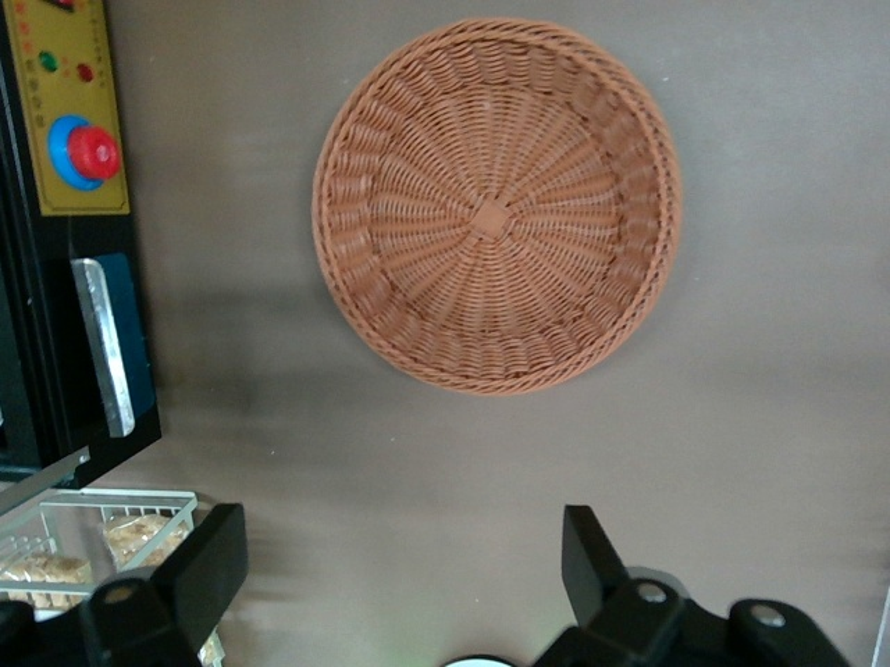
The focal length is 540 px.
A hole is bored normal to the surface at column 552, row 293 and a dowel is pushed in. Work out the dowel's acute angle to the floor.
87 deg
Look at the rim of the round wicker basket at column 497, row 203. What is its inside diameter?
27 centimetres
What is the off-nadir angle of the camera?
18 deg
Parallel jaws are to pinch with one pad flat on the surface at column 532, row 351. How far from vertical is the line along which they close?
59 deg
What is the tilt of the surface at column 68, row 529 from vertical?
89 deg
